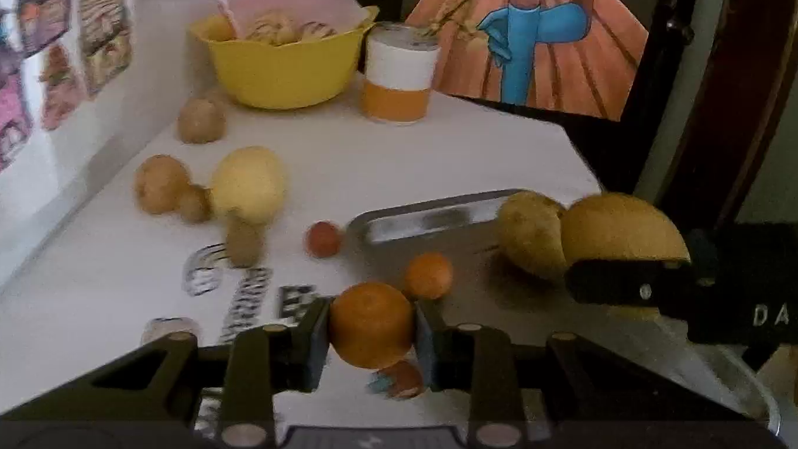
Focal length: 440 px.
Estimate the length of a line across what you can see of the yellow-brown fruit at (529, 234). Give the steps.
Actual span ≈ 6.0 cm
Edge pixels: (526, 190), (533, 275)
Span in pixels = √((533 - 526)² + (275 - 190)²) = 85 px
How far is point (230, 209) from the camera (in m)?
0.278
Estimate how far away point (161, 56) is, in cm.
39.0
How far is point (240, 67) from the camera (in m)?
0.421
